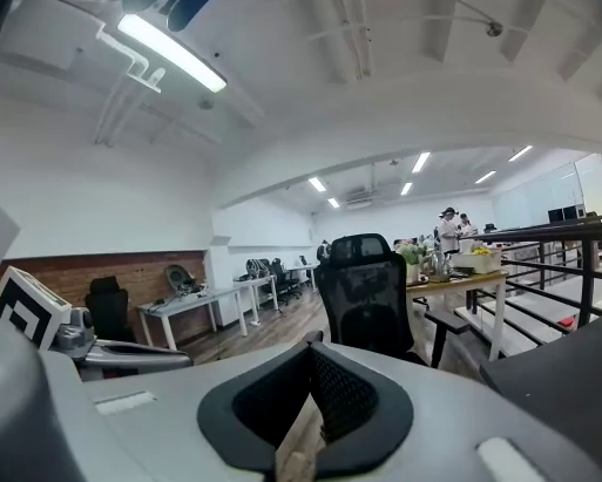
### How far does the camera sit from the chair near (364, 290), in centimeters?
Around 92.8cm.

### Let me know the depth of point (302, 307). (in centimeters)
About 360.3cm from the camera.

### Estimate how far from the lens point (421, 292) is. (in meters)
Estimated at 0.983m.

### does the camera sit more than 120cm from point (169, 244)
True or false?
true

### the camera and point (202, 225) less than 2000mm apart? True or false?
false

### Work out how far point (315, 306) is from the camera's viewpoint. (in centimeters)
Point (315, 306) sits about 352.5cm away.

